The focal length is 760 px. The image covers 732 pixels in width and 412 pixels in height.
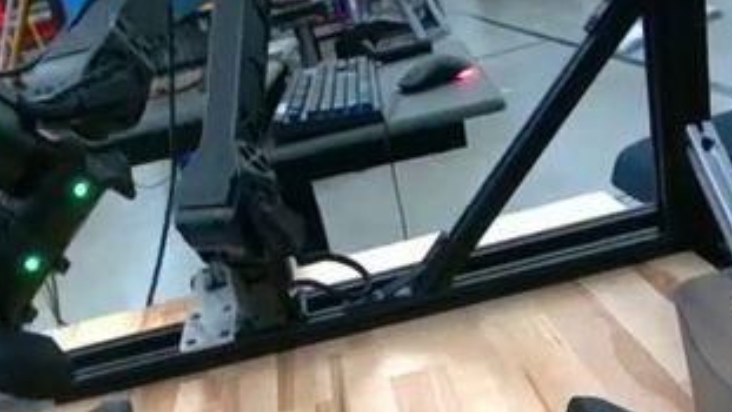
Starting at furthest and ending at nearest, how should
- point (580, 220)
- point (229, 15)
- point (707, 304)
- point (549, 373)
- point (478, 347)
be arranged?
point (580, 220) → point (229, 15) → point (478, 347) → point (549, 373) → point (707, 304)

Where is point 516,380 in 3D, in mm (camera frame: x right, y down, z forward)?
(105, 123, 539)

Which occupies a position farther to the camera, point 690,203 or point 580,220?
point 580,220

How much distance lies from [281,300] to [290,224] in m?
0.069

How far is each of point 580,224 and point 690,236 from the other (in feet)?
0.308

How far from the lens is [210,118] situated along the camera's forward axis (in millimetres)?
622

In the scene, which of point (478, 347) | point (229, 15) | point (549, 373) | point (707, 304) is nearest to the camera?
point (707, 304)

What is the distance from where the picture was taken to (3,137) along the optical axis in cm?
42.9

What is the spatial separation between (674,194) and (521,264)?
132 mm

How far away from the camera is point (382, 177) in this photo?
1.086 meters

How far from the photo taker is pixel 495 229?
0.773 meters

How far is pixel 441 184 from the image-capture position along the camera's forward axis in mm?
1093

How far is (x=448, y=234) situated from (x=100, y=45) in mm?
316

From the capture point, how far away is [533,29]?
4201 millimetres

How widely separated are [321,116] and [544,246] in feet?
1.569

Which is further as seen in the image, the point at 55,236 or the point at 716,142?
the point at 716,142

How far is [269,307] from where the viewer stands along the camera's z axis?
65.1cm

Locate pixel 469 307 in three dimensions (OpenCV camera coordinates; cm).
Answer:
(8.6, 8.7, 65.6)

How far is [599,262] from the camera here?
66.4 centimetres

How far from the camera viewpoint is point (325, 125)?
3.547ft

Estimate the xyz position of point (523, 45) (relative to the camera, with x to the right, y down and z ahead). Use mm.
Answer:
(767, -779, 4004)

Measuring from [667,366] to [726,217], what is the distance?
0.143 metres
